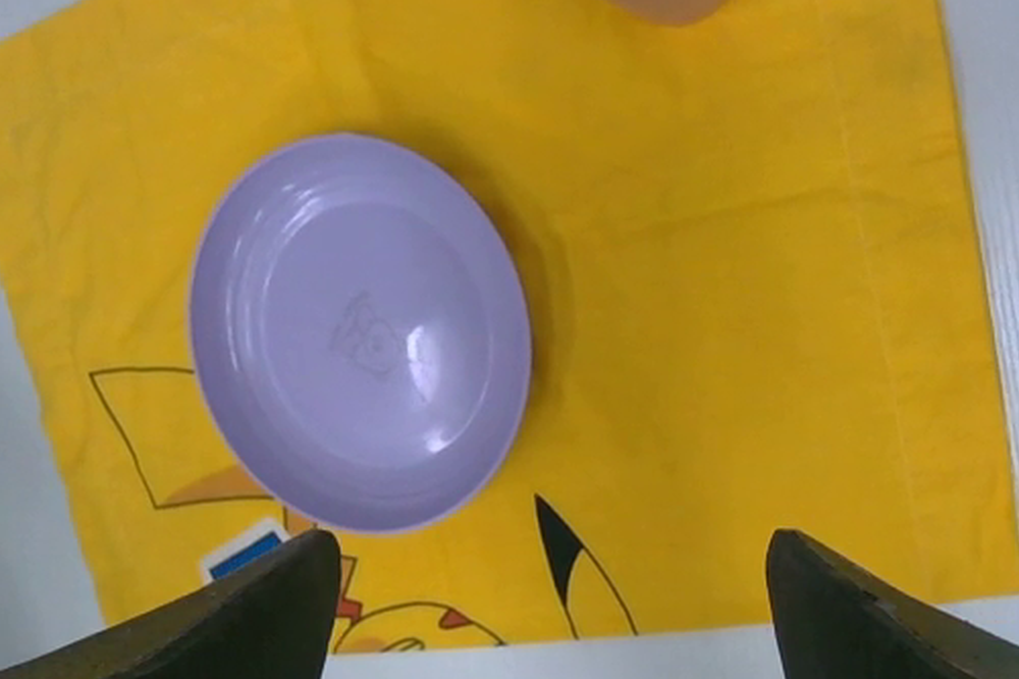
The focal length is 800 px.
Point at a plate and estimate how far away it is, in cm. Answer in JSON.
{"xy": [359, 321], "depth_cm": 41.6}
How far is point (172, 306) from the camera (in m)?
0.46
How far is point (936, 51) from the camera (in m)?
0.31
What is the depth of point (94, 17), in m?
0.43
